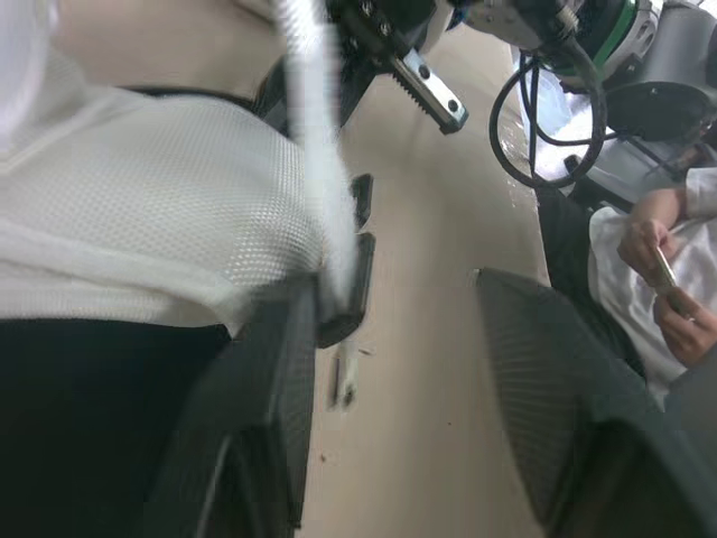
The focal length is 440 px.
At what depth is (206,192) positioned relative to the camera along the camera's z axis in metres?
0.094

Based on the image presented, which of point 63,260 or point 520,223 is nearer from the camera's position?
point 63,260

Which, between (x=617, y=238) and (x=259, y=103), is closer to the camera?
(x=259, y=103)

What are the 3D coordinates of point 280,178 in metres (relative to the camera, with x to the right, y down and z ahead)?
(-0.020, -0.021, 0.107)

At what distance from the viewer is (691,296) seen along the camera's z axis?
0.801 metres

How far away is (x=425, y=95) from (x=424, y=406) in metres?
0.137

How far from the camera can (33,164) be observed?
3.50 inches

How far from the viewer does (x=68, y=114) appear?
0.348 ft

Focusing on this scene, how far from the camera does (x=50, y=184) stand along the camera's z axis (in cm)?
8.5

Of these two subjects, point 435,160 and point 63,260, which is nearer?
point 63,260

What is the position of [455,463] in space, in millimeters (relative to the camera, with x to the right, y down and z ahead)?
(40, 85, 189)

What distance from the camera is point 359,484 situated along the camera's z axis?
16.3 cm

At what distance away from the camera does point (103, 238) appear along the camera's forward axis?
0.268 ft

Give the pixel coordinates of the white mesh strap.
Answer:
(169, 224)

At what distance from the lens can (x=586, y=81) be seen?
176 millimetres

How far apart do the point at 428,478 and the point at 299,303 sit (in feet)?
0.424

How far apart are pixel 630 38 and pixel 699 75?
0.156 ft

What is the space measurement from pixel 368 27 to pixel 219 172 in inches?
4.13
